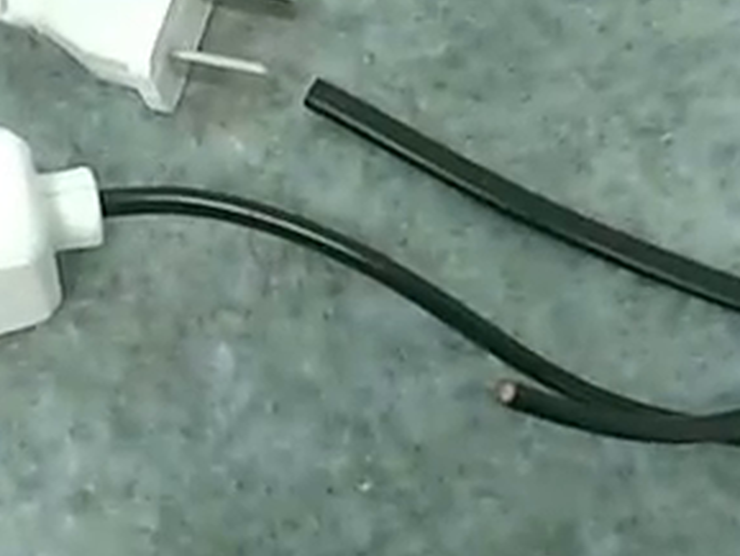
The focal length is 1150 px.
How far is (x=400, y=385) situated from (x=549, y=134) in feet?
0.156

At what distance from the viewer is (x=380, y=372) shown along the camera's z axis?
169 millimetres

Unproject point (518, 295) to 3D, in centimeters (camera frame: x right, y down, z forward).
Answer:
(2.2, 0.3, 17.5)

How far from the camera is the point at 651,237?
0.180 m

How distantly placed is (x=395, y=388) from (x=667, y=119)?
2.44 inches

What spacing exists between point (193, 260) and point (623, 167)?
6.8cm

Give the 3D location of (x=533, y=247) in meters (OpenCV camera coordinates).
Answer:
(0.025, -0.005, 0.178)

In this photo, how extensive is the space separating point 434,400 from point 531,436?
0.015m

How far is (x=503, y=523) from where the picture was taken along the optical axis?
0.533 feet

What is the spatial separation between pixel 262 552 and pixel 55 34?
0.083 meters

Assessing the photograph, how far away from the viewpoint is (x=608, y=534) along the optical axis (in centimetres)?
16.3

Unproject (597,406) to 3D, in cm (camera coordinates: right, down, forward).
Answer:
(3.3, 1.9, 16.7)

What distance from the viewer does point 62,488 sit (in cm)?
15.9

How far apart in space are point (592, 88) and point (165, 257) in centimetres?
7.3

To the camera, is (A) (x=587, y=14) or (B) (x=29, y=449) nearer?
(B) (x=29, y=449)

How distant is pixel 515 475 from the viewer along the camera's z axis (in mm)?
165

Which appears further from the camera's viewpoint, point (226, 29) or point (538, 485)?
point (226, 29)

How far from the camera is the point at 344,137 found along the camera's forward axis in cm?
18.2

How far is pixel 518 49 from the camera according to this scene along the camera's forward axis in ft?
0.625

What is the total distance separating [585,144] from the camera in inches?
7.30

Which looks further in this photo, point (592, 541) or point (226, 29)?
point (226, 29)
